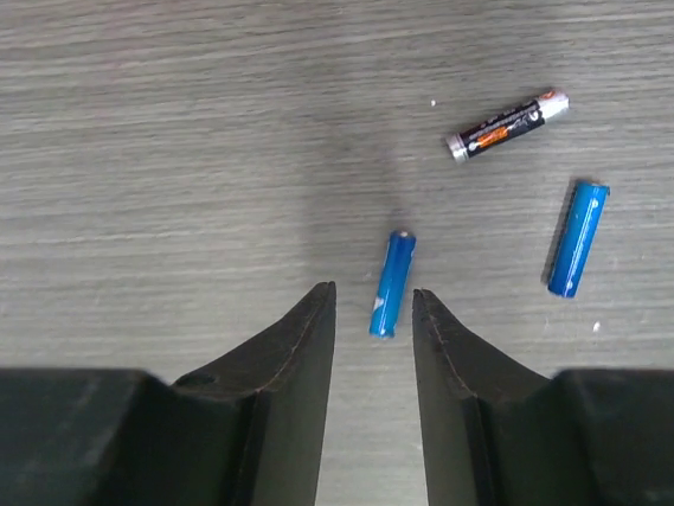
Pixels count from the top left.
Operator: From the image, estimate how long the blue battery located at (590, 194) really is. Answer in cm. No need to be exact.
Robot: 4 centimetres
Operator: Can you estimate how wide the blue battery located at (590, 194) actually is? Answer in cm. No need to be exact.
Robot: 1 centimetre
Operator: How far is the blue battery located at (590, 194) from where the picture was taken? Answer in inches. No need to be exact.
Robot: 6 inches
